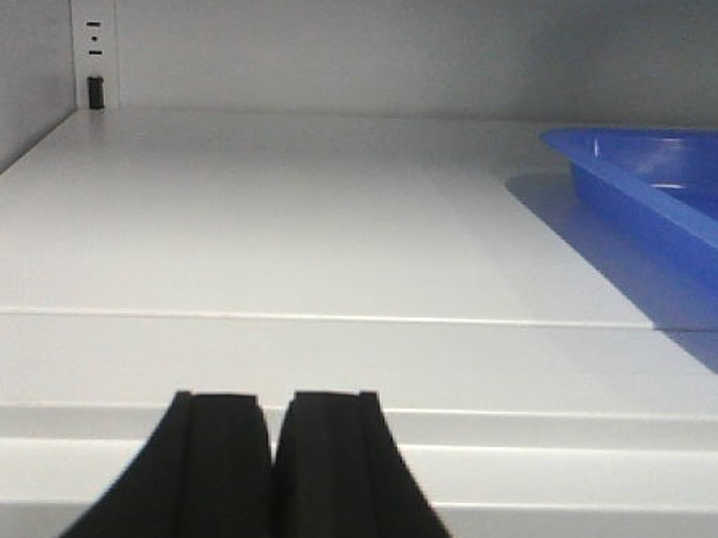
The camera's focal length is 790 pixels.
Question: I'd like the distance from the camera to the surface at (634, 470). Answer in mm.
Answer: ~206 mm

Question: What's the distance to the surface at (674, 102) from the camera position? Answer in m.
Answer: ~0.633 m

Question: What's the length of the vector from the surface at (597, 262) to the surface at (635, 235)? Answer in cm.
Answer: ~2.8 cm

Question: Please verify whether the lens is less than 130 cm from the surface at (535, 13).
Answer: yes

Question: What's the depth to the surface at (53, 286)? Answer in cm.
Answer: ~26.7 cm

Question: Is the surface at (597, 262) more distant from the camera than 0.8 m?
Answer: no

